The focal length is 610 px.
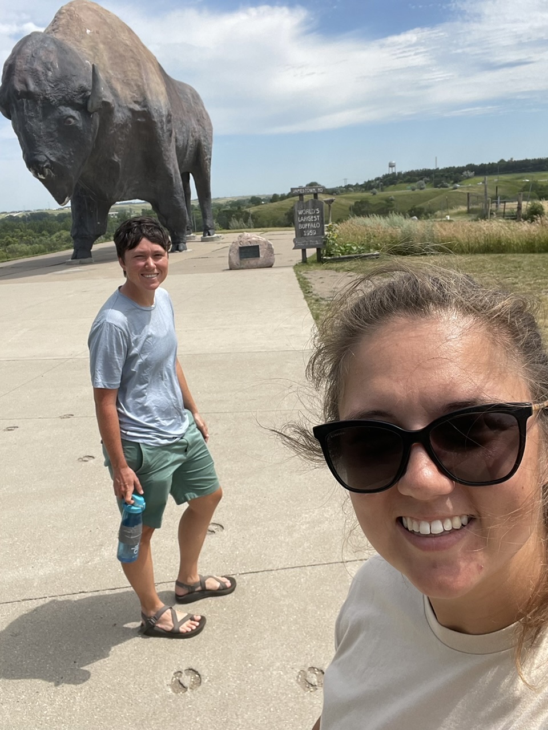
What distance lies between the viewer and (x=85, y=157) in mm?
14414

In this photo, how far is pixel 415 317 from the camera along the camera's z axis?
3.64 ft

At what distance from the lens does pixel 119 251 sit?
2762 mm

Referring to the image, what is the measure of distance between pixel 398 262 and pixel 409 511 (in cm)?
62

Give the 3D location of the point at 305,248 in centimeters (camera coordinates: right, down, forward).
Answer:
(78, -292, 1523)

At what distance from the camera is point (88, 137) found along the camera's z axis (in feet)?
46.4

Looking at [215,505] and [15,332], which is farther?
[15,332]

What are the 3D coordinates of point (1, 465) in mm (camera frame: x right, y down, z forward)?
(-1956, 719, 4363)

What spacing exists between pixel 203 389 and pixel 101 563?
276 cm

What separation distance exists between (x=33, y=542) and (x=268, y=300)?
7347 mm

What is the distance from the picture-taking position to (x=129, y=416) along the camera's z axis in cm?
269

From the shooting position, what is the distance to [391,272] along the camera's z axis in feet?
4.38

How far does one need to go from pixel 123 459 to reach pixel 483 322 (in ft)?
6.03

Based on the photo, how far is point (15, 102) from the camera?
1326 centimetres

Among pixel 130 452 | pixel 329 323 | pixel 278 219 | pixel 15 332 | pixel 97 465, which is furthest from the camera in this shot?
pixel 278 219

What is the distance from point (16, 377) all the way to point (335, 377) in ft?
19.9

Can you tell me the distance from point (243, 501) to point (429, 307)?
9.07 ft

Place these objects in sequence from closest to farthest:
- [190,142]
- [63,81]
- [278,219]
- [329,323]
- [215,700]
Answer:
[329,323]
[215,700]
[63,81]
[190,142]
[278,219]

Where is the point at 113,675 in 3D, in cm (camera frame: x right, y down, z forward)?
(-64, 123, 241)

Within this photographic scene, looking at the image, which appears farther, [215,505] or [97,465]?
[97,465]

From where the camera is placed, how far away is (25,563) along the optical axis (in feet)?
10.4

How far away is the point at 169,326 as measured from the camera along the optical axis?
113 inches
